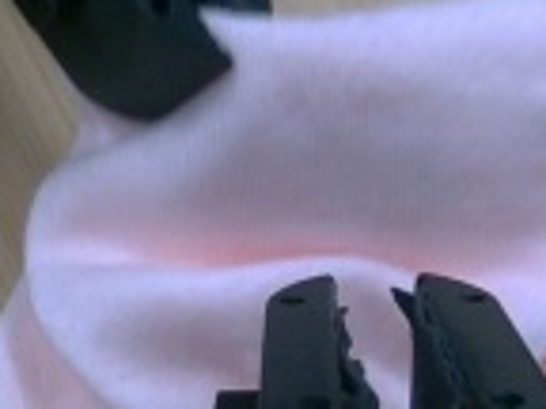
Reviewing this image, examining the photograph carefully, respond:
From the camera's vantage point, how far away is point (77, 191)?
0.398 ft

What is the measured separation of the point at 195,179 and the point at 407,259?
3.3cm

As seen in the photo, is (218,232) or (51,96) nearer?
(218,232)

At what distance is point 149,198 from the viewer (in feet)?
0.391

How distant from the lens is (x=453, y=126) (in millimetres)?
114

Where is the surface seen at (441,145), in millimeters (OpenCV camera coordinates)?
(23, -8, 115)

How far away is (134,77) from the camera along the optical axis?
11.3 cm

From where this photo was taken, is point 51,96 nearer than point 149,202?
No

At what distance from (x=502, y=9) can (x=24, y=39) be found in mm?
115

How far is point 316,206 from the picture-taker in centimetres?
10.7

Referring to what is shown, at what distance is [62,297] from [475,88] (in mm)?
64

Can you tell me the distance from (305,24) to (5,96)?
7.9cm

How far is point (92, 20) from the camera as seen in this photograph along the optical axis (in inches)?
4.41

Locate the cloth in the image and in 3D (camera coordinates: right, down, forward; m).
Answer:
(396, 115), at (0.017, -0.012, 0.113)

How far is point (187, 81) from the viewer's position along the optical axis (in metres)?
0.112

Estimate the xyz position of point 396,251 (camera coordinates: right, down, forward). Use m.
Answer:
(0.016, 0.006, 0.103)

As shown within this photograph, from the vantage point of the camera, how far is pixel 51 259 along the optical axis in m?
0.123
